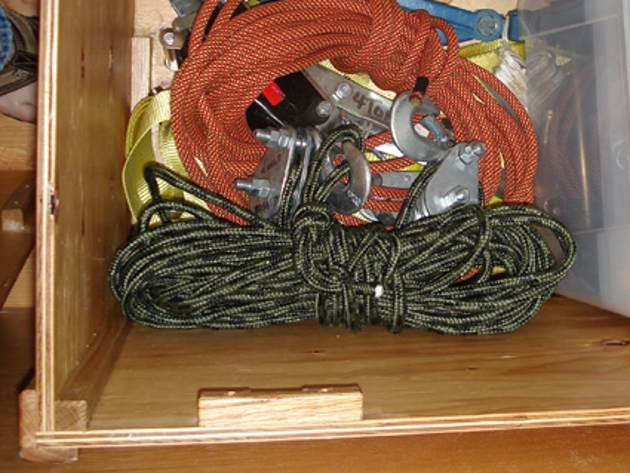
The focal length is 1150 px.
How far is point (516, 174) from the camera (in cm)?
104.2
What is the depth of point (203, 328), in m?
0.941
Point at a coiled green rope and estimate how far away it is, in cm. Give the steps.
Location: (337, 261)
Endpoints: (114, 261), (568, 266)
Size in pixels = √((568 − 114)² + (266 − 261)²) = 454 px
Real size ≈ 36.0 cm
Distance from the camera = focal length × real size / size in pixels = 1150 × 36.0 / 454 = 91.2 cm
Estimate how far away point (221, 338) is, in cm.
93.4
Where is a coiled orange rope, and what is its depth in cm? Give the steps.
Location: (349, 49)
Endpoints: (189, 58), (524, 108)
Size in pixels = √((524 − 189)² + (108 − 58)²) = 339 px
Real size ≈ 29.0 cm
Distance from the camera = focal length × real size / size in pixels = 1150 × 29.0 / 339 = 98.4 cm
